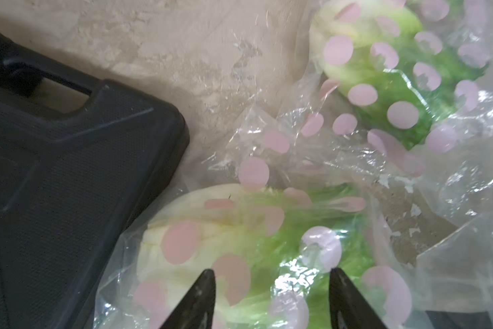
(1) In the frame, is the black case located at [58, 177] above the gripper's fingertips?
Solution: Yes.
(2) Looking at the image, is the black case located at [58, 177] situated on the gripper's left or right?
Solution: Pretty sure it's left.
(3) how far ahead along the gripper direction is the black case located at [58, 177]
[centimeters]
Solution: Something like 7.2cm.
